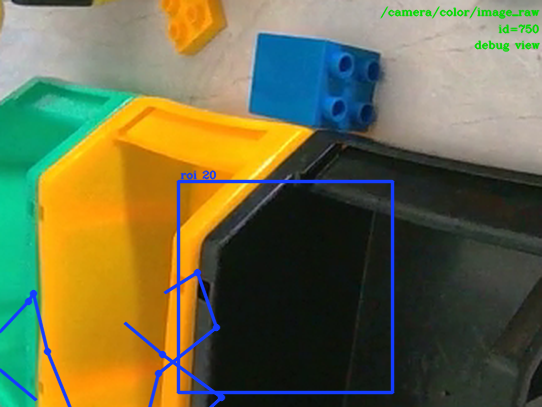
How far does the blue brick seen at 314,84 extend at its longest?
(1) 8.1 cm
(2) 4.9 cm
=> 2
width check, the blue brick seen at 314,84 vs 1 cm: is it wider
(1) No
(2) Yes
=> 2
